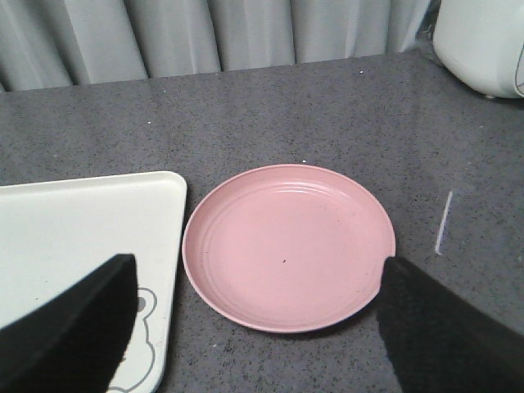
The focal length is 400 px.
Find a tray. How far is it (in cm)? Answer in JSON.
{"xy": [83, 222], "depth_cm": 45.3}
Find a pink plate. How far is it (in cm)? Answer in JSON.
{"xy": [286, 246], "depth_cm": 40.5}
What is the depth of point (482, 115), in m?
0.553
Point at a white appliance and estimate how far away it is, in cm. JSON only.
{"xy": [479, 42], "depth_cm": 53.2}
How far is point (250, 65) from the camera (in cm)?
71.8
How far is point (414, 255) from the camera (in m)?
0.394
